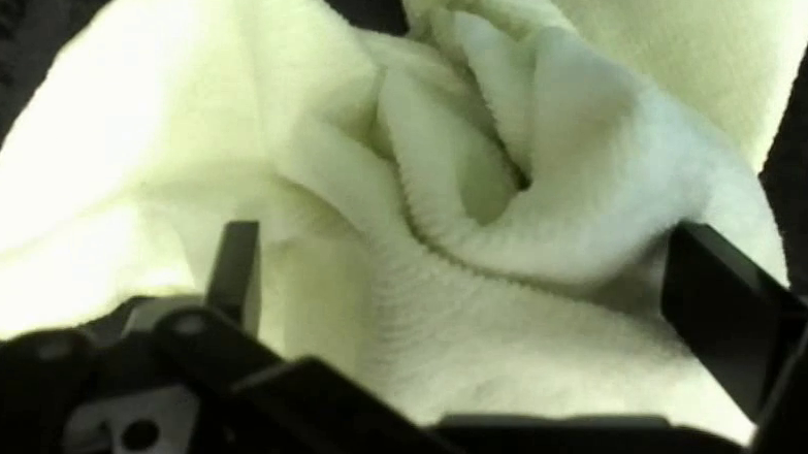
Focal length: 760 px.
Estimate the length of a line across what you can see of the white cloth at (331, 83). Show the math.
Actual span ≈ 18.7 cm
Edge pixels: (51, 68), (781, 108)
Span in the image = √((781 − 51)² + (108 − 68)²) = 731 px
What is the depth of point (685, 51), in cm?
19.4
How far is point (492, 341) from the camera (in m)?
0.150
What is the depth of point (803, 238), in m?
0.224
